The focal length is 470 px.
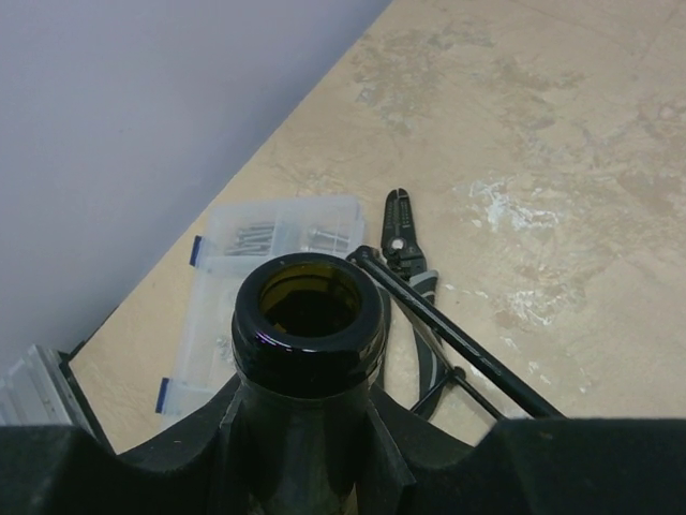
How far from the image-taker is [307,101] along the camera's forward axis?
45.8 cm

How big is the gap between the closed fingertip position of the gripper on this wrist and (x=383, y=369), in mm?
199

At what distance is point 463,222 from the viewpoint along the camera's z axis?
1.170ft

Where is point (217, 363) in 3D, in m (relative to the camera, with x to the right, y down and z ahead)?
(-0.099, 0.082, 0.356)

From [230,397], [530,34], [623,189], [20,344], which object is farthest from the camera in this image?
[20,344]

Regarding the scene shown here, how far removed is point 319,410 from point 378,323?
2.0 cm

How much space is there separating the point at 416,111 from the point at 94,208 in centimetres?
30.4

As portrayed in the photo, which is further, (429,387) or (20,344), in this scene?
(20,344)

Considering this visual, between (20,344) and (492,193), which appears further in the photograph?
(20,344)

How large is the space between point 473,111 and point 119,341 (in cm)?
37.9

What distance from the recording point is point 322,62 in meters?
0.50

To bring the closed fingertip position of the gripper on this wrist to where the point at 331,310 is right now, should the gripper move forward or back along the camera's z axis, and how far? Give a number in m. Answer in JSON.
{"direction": "back", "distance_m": 0.050}

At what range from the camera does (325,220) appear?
0.36 metres

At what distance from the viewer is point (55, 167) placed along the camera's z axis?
37.1cm

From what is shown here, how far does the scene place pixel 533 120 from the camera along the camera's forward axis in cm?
36.8

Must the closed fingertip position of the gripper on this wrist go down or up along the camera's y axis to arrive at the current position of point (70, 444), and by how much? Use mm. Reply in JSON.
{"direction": "up", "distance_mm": 23}

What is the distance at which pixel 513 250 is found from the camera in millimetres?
336

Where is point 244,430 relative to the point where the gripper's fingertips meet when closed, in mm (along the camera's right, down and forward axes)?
(-9, 1, -42)

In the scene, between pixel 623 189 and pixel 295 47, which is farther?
pixel 295 47

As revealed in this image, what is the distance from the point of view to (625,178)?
329mm

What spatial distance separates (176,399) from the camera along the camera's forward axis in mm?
336

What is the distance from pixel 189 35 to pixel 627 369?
405 mm

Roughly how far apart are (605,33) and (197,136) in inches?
14.08

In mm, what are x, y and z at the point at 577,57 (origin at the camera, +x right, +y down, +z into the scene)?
(183, -156, 377)

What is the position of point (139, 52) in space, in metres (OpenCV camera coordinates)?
(-0.165, -0.166, 0.366)

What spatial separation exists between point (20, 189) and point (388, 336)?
318 mm

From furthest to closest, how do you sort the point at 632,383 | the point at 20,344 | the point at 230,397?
the point at 20,344, the point at 632,383, the point at 230,397
